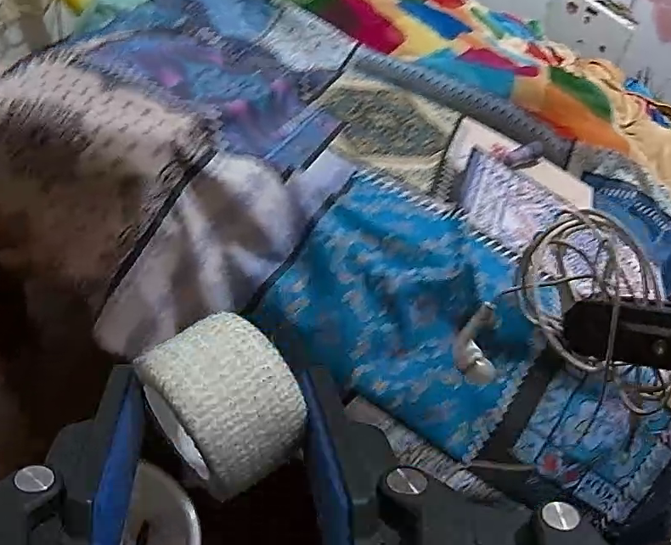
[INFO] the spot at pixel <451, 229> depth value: 0.501 metres.
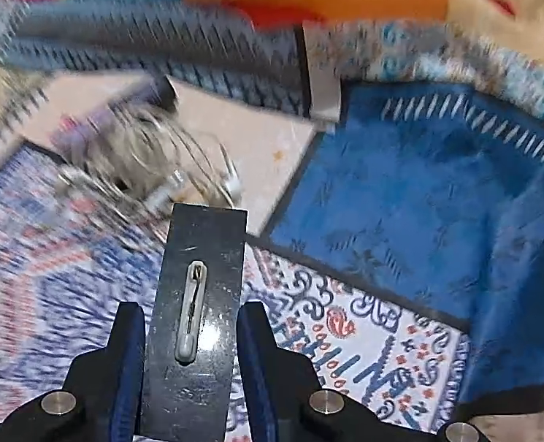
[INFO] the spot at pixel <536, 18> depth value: 0.412 metres.
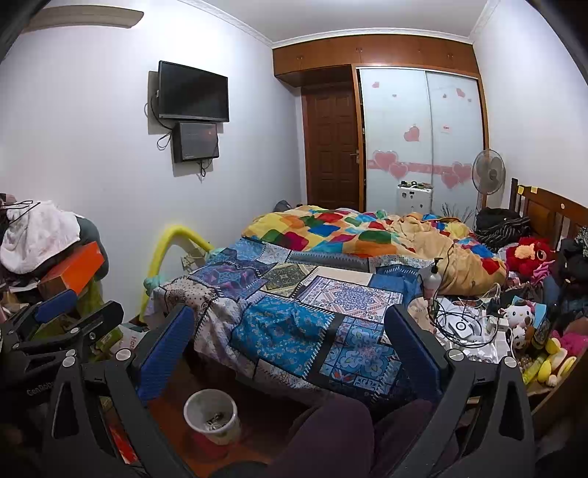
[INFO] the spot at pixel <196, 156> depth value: 1.423 metres.
